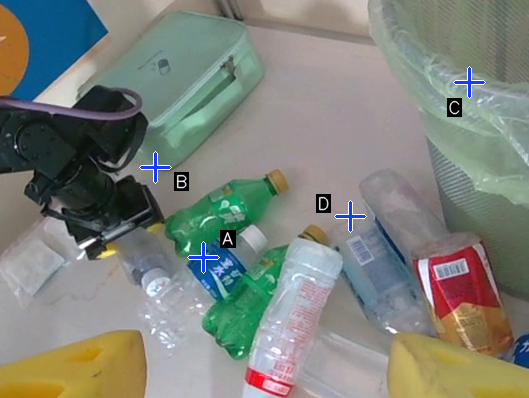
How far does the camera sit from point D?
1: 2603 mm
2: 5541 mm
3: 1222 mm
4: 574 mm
4
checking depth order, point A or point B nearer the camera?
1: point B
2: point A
2
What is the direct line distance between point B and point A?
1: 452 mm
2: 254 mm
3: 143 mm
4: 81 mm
2
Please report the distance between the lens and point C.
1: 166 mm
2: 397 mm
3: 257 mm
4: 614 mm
3
